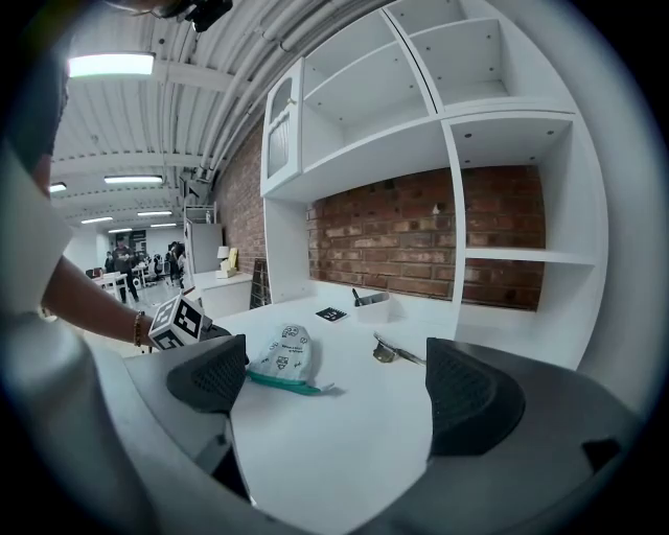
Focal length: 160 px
1. Is the surface at x=197, y=277 farther from the camera than the surface at x=475, y=272, or is it the other way around?
the surface at x=197, y=277
2. The surface at x=197, y=276 nearer to the lens than the surface at x=372, y=223? Answer yes or no.
no
3. does the surface at x=358, y=159 sit closer to the lens than the surface at x=365, y=144 does
Answer yes or no.
no
4. Estimate how far from the lens the surface at x=240, y=326 is. Report lengths in inches. Say it as you would aloud.
twenty inches
